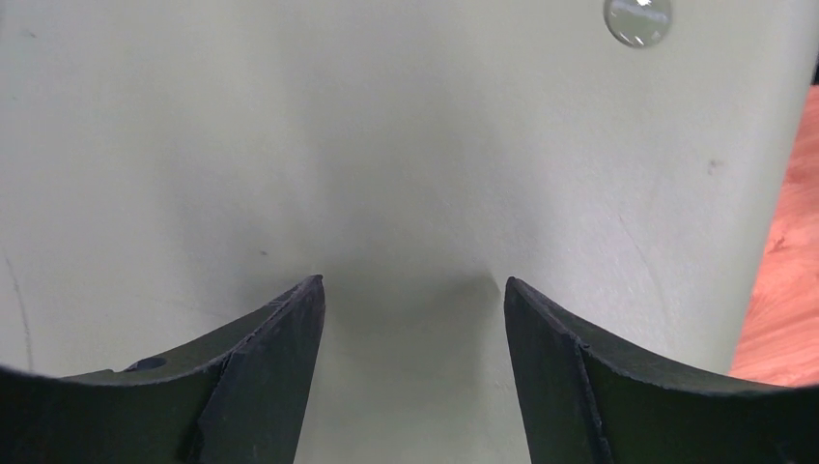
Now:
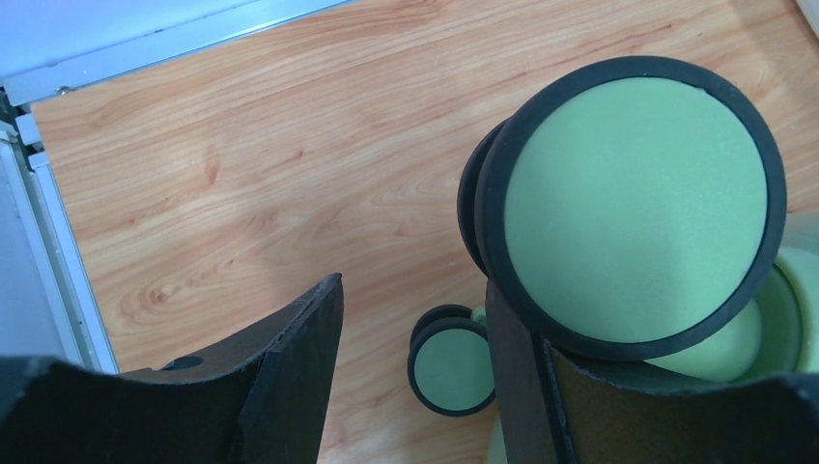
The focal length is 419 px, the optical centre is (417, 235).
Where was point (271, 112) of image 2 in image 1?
out of view
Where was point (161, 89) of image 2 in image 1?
out of view
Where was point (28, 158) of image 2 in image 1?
out of view
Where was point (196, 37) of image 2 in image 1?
out of view
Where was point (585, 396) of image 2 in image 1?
on the gripper
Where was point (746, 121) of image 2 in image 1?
moved
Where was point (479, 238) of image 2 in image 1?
moved
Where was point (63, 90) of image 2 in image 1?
out of view
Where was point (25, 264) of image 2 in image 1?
out of view
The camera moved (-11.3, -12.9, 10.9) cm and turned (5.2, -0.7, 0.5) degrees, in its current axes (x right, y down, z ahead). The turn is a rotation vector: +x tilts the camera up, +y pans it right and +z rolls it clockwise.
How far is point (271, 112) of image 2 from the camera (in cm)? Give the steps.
Same point in image 1: out of view, so can't triangulate
Depth ≈ 28.8 cm
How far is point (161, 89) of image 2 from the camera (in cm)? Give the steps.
Same point in image 1: out of view, so can't triangulate
Depth ≈ 28.4 cm
